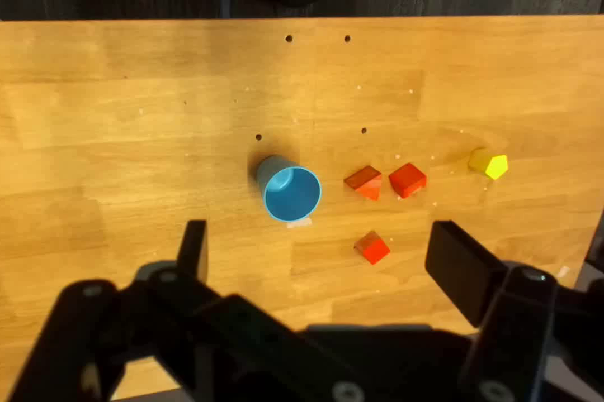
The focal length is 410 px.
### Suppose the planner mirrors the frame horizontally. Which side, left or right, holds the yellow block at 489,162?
Left.

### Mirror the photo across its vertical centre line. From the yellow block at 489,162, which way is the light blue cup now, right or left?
Right.

